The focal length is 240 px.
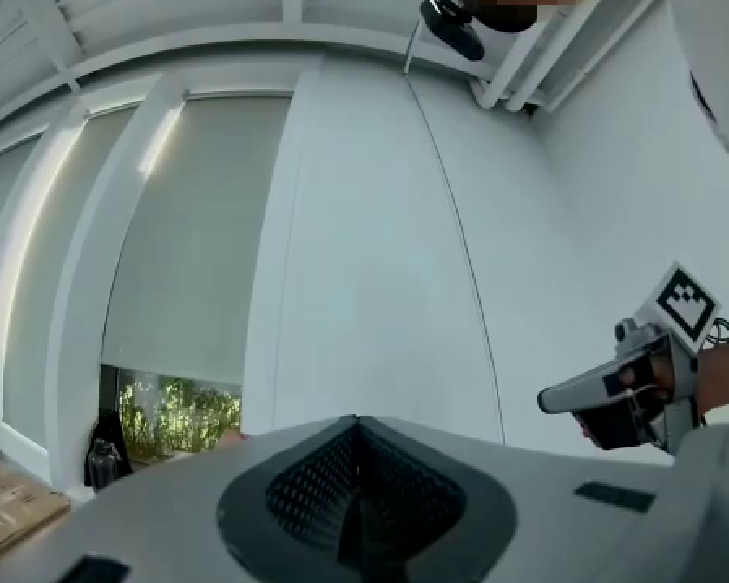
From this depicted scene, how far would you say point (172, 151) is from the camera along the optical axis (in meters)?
1.063

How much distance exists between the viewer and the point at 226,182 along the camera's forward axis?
3.511ft

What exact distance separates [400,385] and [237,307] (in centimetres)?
71.0

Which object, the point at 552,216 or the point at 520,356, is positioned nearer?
the point at 520,356

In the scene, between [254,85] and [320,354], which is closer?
[320,354]

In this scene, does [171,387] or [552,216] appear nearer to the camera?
[171,387]

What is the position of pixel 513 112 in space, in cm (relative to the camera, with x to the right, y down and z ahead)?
(106.2, -125.3, 135.4)

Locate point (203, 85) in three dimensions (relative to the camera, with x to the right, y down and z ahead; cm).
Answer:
(-102.9, -134.8, 111.9)

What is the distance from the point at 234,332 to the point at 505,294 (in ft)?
3.663

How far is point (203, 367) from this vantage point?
86.5 cm

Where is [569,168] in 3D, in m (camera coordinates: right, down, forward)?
(1.287, -0.768, 1.192)

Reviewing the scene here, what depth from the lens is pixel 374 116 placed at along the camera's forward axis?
3.477ft

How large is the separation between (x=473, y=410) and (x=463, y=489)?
89.6cm

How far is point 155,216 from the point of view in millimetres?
966

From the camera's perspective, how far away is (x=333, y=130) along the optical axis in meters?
0.990

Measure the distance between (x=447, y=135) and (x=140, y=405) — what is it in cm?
206.4

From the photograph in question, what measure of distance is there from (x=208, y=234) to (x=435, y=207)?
1018mm

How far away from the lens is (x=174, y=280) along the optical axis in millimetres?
921

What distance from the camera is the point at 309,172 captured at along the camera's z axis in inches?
35.82

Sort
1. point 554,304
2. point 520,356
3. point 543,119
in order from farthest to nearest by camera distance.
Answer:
point 543,119, point 554,304, point 520,356

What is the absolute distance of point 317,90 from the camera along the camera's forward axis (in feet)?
3.459

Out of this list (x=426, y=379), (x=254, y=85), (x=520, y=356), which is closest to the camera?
(x=426, y=379)

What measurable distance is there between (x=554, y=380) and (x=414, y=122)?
138.2 centimetres
